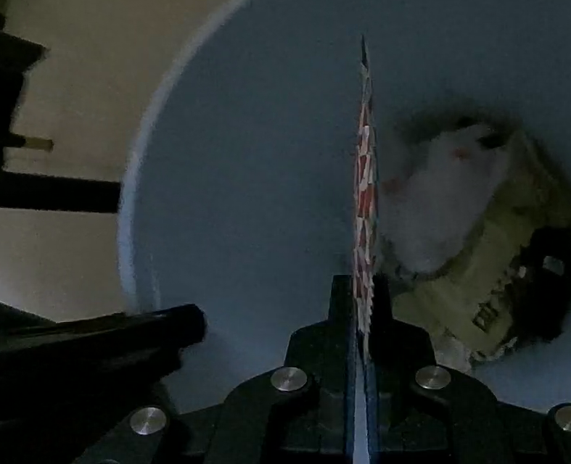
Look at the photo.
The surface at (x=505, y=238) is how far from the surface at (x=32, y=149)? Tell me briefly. 73.2 centimetres or so.
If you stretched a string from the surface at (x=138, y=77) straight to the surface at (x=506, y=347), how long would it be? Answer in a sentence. That's roughly 52.4 centimetres.
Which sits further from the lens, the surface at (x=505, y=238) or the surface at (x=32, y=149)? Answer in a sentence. My answer is the surface at (x=32, y=149).
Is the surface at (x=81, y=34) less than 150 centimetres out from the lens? Yes
